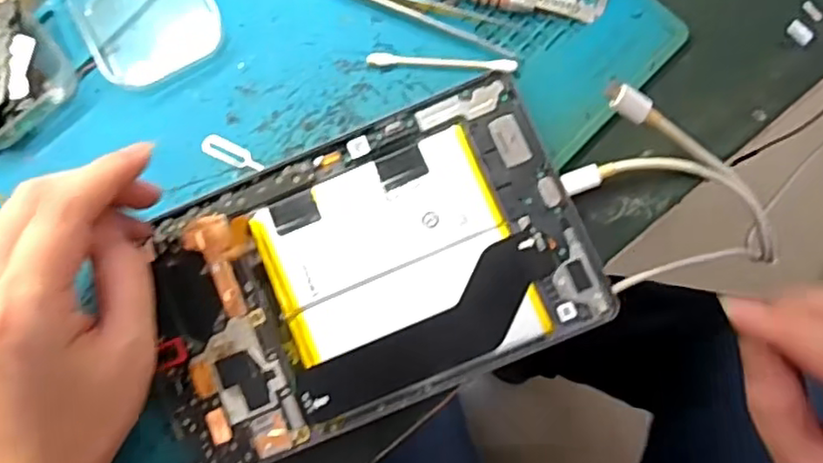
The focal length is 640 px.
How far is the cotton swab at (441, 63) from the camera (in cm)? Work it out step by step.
Edges: (365, 59), (518, 66)
Physical span across the line of sight: about 7.4 cm
Span in pixels = sqrt((518 - 365)^2 + (66 - 59)^2) = 153 px
Depth = focal length * physical span / span in pixels = 640 * 7.4 / 153 = 31.0 cm
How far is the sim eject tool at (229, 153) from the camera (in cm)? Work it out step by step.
Edges: (202, 140), (264, 169)
Physical span across the line of sight: about 3.4 cm
Span in pixels = sqrt((264 - 202)^2 + (169 - 140)^2) = 68 px
Depth = focal length * physical span / span in pixels = 640 * 3.4 / 68 = 32.0 cm
